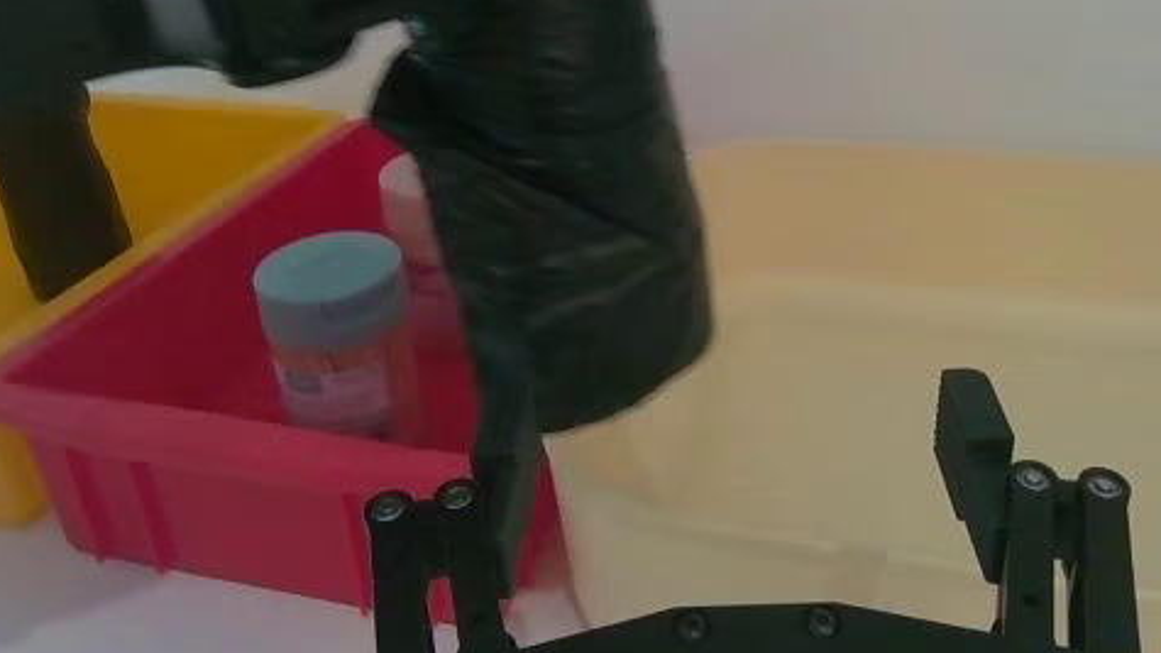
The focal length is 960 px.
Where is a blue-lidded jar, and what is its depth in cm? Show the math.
Location: (333, 321)
Edges: (267, 338), (406, 331)
Apparent size = √((406 − 267)² + (338 − 331)²) = 139 px
Real size ≈ 4.5 cm
Depth = focal length × real size ÷ apparent size = 960 × 4.5 ÷ 139 = 31.1 cm
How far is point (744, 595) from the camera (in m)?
0.204
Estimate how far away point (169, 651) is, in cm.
28.8
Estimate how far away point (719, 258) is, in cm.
45.3
